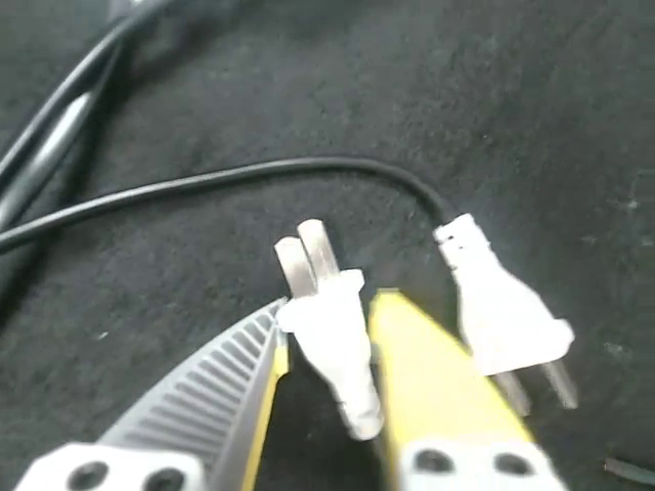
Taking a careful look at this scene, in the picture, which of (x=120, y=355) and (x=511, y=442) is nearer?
(x=511, y=442)

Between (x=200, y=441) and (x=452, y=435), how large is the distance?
43 mm

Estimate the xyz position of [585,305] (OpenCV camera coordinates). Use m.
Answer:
(0.069, 0.017, 0.120)

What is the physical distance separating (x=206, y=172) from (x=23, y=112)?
3.9 cm

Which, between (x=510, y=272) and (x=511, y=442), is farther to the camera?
(x=510, y=272)

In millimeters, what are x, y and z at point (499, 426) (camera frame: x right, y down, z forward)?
(32, 32, 81)

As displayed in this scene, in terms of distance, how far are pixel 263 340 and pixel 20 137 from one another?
0.066 m

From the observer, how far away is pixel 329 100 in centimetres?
10.6

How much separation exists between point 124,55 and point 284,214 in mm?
47

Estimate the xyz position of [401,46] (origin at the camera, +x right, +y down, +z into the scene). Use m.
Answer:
(0.019, -0.044, 0.106)

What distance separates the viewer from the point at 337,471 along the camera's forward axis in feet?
0.382

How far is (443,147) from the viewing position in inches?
4.35

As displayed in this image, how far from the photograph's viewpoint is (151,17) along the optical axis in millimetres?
99

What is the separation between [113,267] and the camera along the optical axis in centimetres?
10.4

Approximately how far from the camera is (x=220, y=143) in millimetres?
104

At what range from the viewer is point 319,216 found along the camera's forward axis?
0.109 metres

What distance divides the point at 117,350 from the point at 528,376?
0.102 meters

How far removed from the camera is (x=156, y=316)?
106 mm

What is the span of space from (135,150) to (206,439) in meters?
0.061

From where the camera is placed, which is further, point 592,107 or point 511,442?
point 592,107

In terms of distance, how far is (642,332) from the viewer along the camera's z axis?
0.123m
